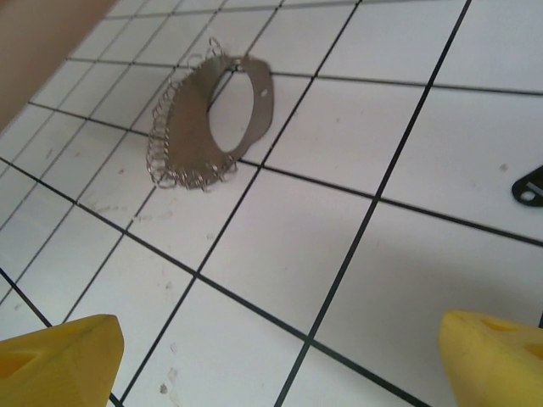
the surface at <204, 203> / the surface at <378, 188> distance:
14.2 cm
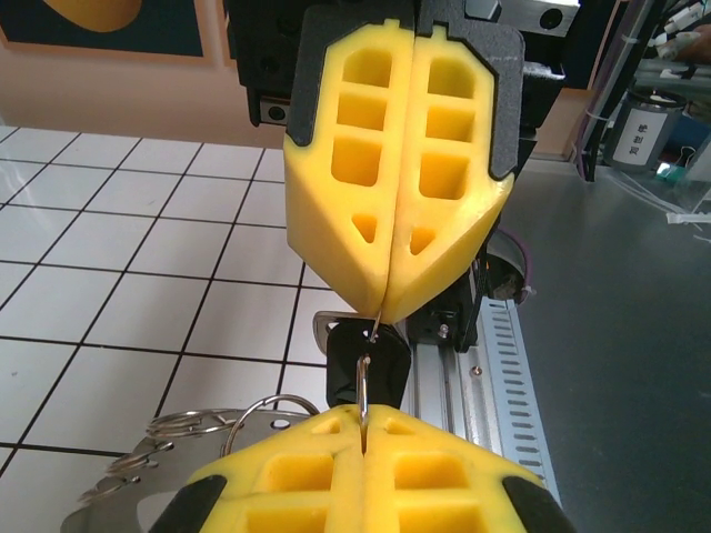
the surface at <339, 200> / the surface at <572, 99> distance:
72.2 cm
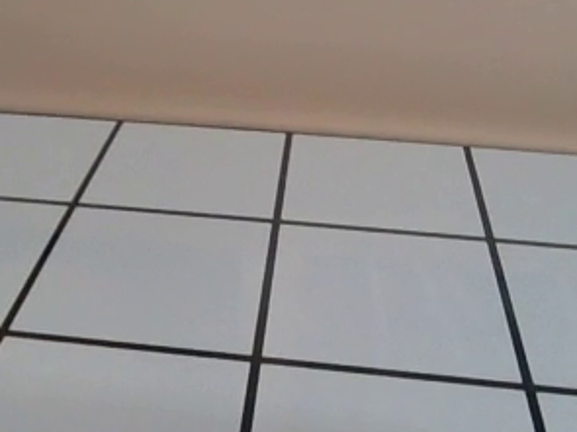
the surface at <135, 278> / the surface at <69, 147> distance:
13.5 cm
